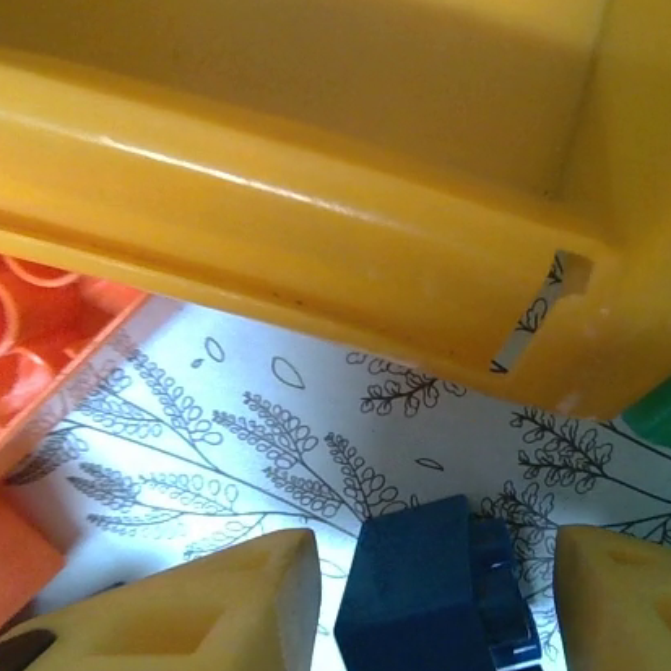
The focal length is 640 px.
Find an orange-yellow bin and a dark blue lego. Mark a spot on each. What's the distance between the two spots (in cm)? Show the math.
Orange-yellow bin: at (187, 96), depth ≈ 6.0 cm
Dark blue lego: at (436, 627), depth ≈ 8.1 cm
Difference across the image ≈ 6.6 cm
Depth difference = 8.1 - 6.0 = 2.1 cm
Straight-line distance = √(difference across the image² + depth difference²) = √(6.6² + 2.1²) = 6.9 cm
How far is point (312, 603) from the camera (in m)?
0.090
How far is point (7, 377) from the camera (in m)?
0.097
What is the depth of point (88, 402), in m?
0.111
